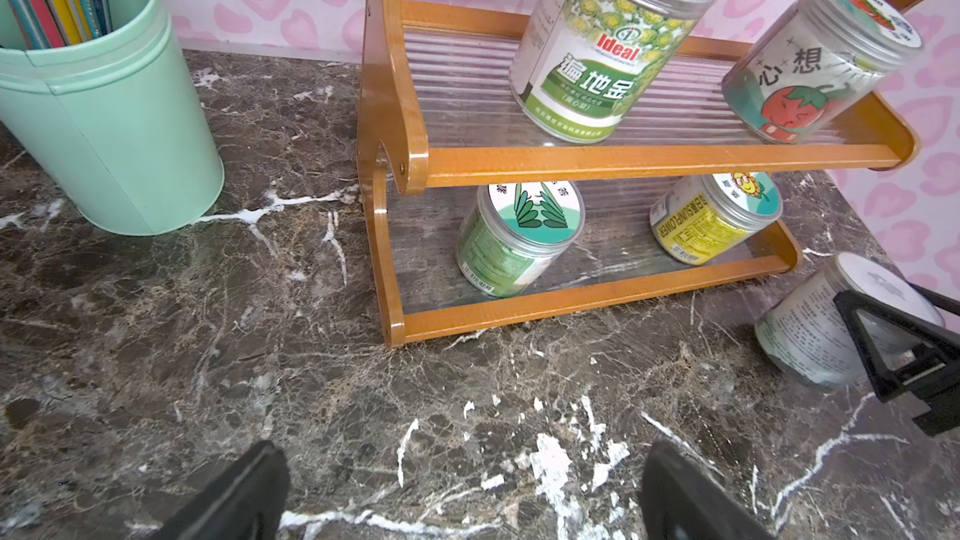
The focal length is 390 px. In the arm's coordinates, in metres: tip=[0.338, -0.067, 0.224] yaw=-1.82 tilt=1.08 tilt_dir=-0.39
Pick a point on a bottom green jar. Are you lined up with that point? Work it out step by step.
Bottom green jar: pixel (525, 222)
Spot straight below the gripper: (385, 499)
Offset right in the image: about 0.073 m
Offset up in the image: about 0.154 m
Image right, in the arm's axes = (cos(yaw), sin(yaw)) = (cos(-1.82), sin(-1.82)) = (-0.247, -0.969)
Image up, in the arm's axes = (-sin(yaw), cos(yaw)) = (0.969, -0.247)
Move = offset right * image right + offset up * image up = 0.073 * (-0.247, -0.969) + 0.154 * (0.969, -0.247) = (0.131, -0.109) m
Goal = tip + move = (0.338, -0.067) + (0.131, -0.109) = (0.469, -0.176) m
Distance to move = sqrt(0.131^2 + (-0.109)^2) = 0.170 m
Lined up (within 0.02 m)? 0.170 >= 0.02, so no
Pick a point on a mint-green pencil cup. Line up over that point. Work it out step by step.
Mint-green pencil cup: pixel (99, 104)
Spot straight below the gripper: (385, 499)
Offset right in the image: about -0.183 m
Offset up in the image: about 0.165 m
Image right, in the arm's axes = (cos(yaw), sin(yaw)) = (cos(-1.82), sin(-1.82)) = (-0.247, -0.969)
Image up, in the arm's axes = (-sin(yaw), cos(yaw)) = (0.969, -0.247)
Move = offset right * image right + offset up * image up = -0.183 * (-0.247, -0.969) + 0.165 * (0.969, -0.247) = (0.205, 0.137) m
Goal = tip + move = (0.338, -0.067) + (0.205, 0.137) = (0.543, 0.070) m
Distance to move = sqrt(0.205^2 + 0.137^2) = 0.247 m
Lined up to begin with (within 0.02 m)? 0.247 >= 0.02, so no
